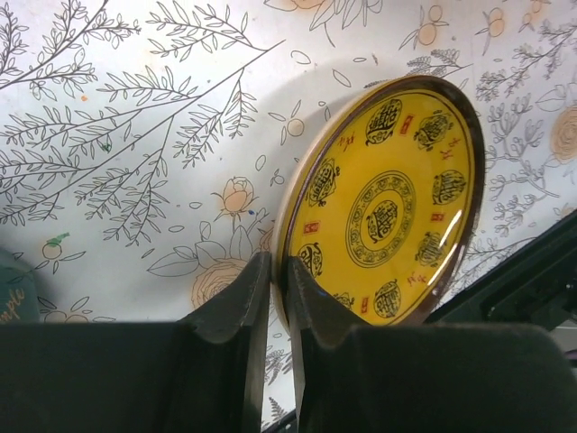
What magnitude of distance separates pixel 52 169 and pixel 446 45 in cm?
21.1

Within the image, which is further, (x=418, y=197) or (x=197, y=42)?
(x=418, y=197)

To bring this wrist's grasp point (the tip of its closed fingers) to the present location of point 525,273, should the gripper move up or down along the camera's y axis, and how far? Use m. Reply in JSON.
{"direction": "down", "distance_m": 0.025}

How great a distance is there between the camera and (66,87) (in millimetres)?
147

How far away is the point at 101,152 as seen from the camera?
0.158 metres

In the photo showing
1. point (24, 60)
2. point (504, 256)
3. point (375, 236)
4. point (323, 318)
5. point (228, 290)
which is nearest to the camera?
point (323, 318)

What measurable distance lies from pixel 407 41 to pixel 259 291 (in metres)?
0.162

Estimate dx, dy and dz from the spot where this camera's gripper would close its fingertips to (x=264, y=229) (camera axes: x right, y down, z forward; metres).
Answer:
(-0.008, -0.013, 0.045)

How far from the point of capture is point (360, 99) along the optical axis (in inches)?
5.72

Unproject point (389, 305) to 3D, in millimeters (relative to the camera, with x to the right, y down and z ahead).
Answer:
(66, 52, 213)

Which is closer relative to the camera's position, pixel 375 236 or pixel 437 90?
pixel 437 90

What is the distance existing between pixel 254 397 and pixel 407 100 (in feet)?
0.464

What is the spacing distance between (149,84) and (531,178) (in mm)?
254

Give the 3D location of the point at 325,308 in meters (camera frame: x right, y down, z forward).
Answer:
(0.011, 0.022, 0.088)

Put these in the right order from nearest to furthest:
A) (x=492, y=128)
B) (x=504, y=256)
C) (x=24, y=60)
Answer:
(x=24, y=60), (x=492, y=128), (x=504, y=256)

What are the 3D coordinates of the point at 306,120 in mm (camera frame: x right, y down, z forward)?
(13, -51, 183)

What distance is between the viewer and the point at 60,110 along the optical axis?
0.148 meters

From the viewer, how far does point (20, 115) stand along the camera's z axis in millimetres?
145

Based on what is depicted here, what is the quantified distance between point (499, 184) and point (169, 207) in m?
0.215

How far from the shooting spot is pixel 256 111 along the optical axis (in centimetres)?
17.4

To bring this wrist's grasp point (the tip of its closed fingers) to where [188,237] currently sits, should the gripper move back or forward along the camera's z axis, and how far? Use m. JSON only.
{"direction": "forward", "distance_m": 0.034}

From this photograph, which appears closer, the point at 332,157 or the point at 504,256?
the point at 332,157

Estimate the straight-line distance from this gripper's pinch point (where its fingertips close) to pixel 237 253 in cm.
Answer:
5.0

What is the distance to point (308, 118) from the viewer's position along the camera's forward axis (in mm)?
183

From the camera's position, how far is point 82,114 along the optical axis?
151 mm

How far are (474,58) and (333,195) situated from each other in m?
0.123

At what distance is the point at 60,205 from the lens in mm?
160
